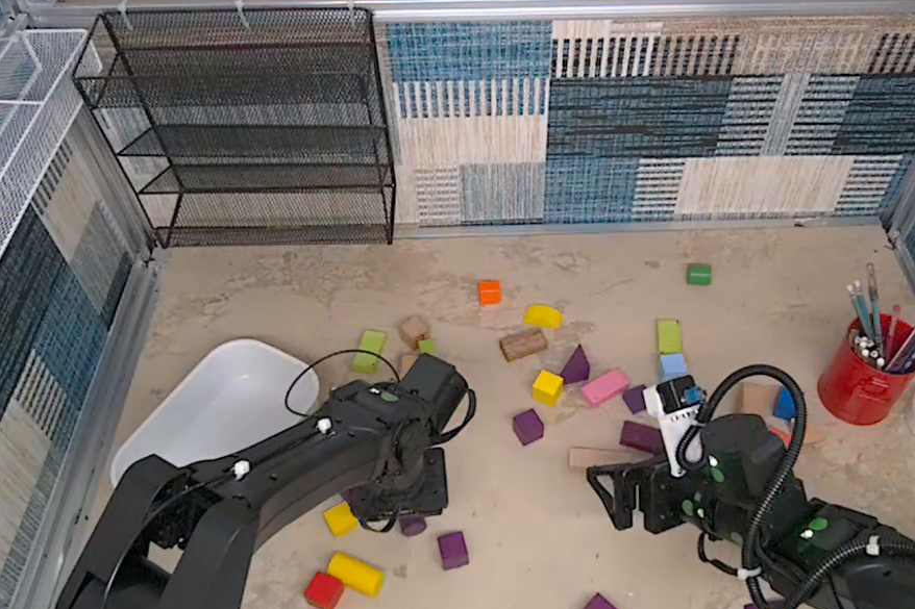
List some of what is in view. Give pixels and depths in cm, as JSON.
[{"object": "purple cube near yellow", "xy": [453, 553], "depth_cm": 89.2}, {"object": "purple triangular prism block", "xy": [578, 368], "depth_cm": 104.4}, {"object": "black wire mesh shelf", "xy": [224, 120], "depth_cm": 110.8}, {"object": "dark wood grain block", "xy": [521, 343], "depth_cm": 108.6}, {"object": "pink rectangular block", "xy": [607, 386], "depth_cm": 103.8}, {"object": "red pencil bucket", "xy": [865, 383], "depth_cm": 94.2}]
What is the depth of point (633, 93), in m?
1.091
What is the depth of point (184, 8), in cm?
93.9
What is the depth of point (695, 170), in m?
1.203
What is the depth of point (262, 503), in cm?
50.9
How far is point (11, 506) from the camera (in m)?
0.930
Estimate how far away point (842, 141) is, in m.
1.158
